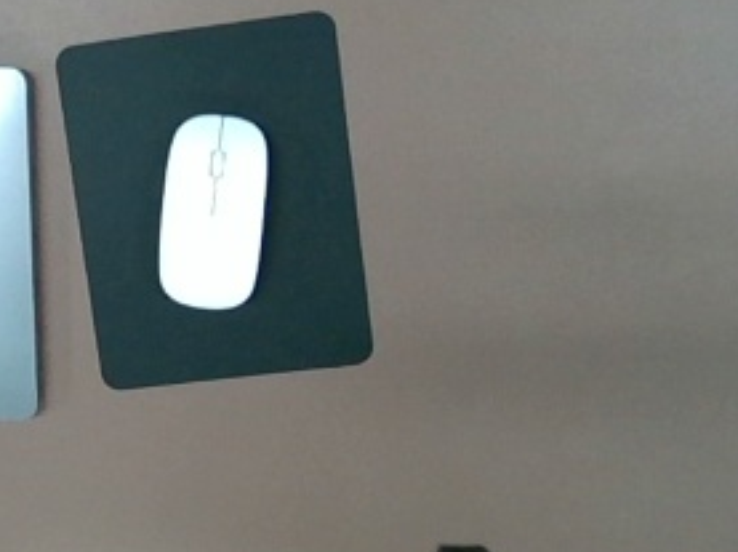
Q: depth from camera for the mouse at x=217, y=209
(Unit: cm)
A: 58.2 centimetres.
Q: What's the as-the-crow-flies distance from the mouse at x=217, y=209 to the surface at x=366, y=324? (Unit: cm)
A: 11.4 centimetres.
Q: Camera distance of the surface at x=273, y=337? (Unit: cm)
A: 62.1 centimetres.
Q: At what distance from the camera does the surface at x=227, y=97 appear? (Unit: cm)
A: 59.1 centimetres.
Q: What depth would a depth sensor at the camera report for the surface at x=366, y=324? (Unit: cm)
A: 62.5 centimetres.
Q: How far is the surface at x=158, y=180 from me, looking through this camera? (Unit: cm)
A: 59.6 centimetres.
